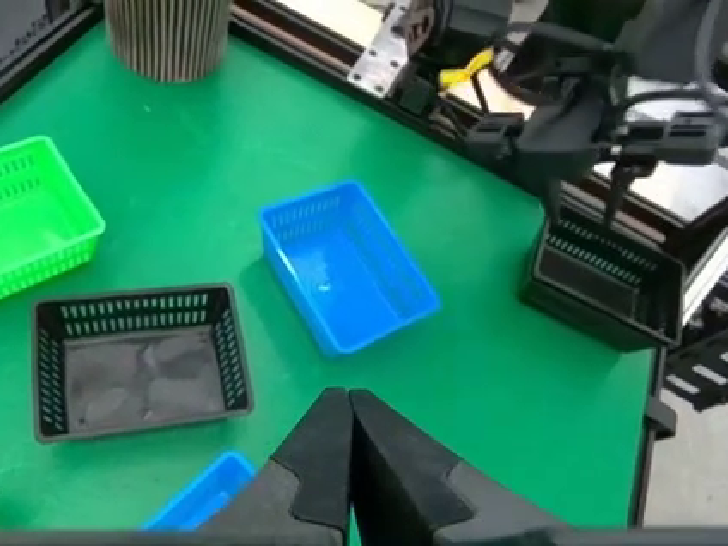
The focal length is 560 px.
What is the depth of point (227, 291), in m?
0.456
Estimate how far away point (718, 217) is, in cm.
64.1
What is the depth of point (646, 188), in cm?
71.5
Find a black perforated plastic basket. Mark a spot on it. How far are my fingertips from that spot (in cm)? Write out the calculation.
Where the fingertips would meet: at (348, 410), depth ≈ 11.0 cm
Black perforated plastic basket: at (138, 351), depth ≈ 47.0 cm
Ahead = object depth - fingertip depth = 47.0 - 11.0 = 36.0 cm
Right of the fingertips ≈ -14.4 cm
Down from the fingertips ≈ 1.3 cm
Straight-line distance = √(ahead² + right² + down²) = √(36.0² + (-14.4)² + 1.3²) = 38.8 cm
